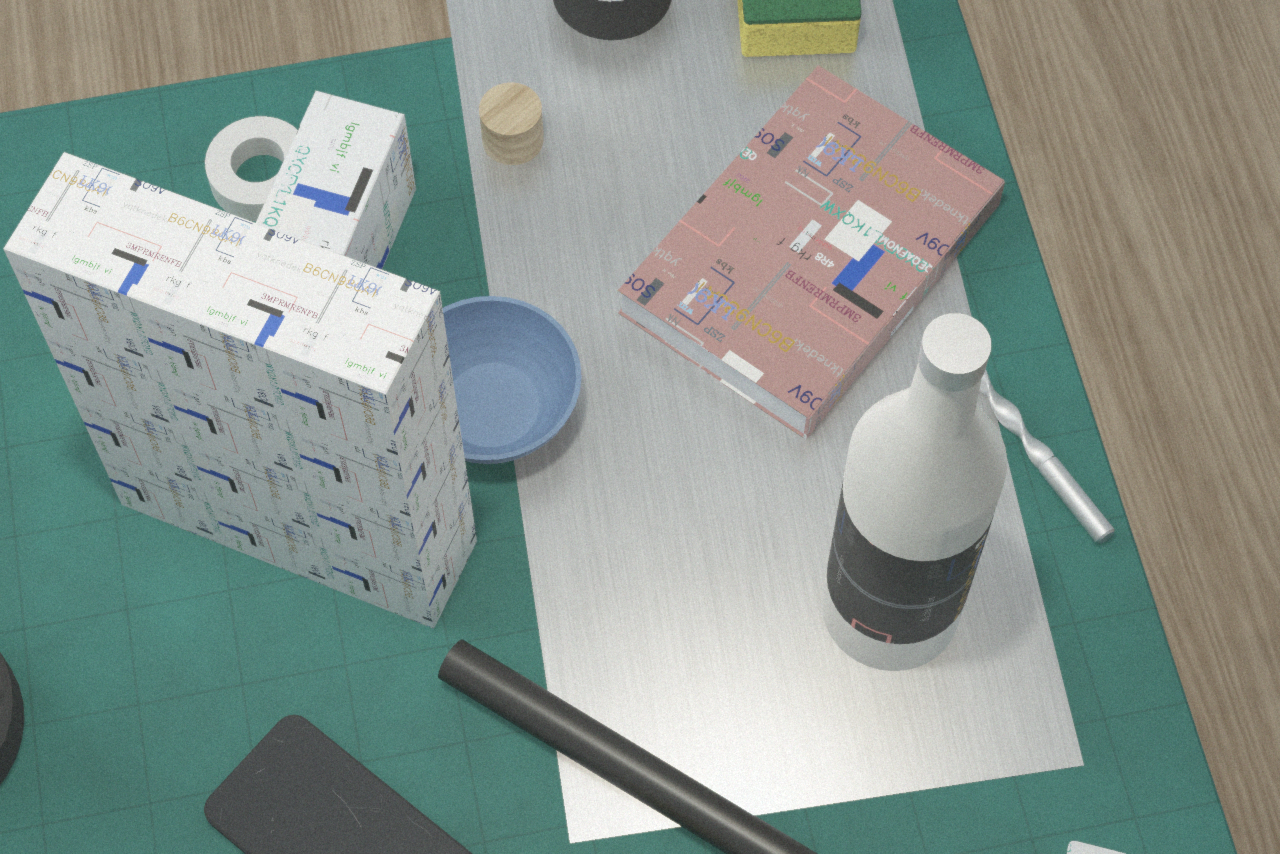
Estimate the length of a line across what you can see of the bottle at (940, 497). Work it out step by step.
Physical size ≈ 7.3 cm
Edges: (845, 468), (993, 514)
Apparent size = sqrt((993 - 845)^2 + (514 - 468)^2) = 155 px
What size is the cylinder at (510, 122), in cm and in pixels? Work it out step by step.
Physical size ≈ 4.9 cm
Edges: (508, 83), (513, 164)
Apparent size = sqrt((513 - 508)^2 + (164 - 83)^2) = 81 px
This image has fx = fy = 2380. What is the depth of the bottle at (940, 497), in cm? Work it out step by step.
Distance = focal length * physical size / apparent size = 2380 * 7.3 / 155 = 112.1 cm
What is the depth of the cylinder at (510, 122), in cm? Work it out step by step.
Distance = focal length * physical size / apparent size = 2380 * 4.9 / 81 = 144.0 cm
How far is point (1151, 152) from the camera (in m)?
2.535
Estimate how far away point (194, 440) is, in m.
1.196
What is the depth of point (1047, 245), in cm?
248.3
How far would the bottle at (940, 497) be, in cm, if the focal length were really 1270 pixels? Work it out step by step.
Distance = focal length * physical size / apparent size = 1270 * 7.3 / 155 = 59.8 cm
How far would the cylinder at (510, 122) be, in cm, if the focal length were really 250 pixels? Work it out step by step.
Distance = focal length * physical size / apparent size = 250 * 4.9 / 81 = 15.1 cm
